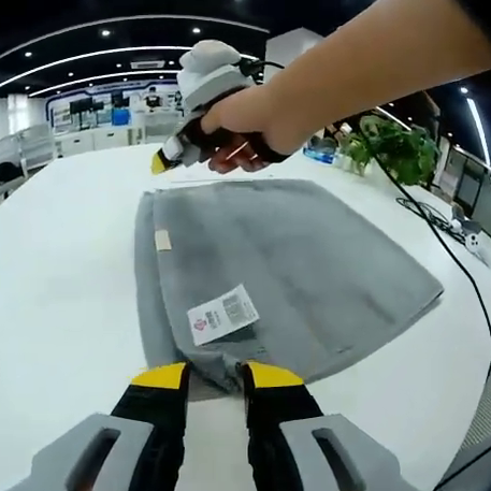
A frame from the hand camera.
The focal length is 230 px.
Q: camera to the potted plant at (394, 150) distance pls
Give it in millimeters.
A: 552 millimeters
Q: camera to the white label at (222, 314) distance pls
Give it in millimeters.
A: 167 millimeters
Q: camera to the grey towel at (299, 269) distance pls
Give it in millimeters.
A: 235 millimeters
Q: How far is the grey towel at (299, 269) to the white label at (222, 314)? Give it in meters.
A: 0.110 meters
